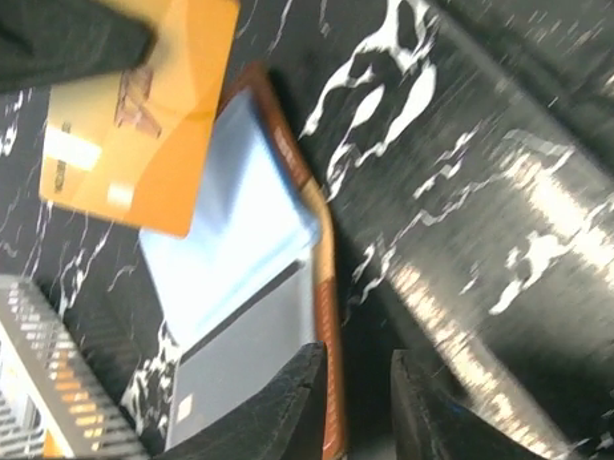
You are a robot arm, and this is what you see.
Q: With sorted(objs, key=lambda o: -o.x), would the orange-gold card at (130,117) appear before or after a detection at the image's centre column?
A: after
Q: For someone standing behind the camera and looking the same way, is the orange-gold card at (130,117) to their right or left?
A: left
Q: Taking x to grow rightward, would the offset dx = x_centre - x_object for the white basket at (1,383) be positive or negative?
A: positive
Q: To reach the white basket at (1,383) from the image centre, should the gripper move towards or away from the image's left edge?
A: towards
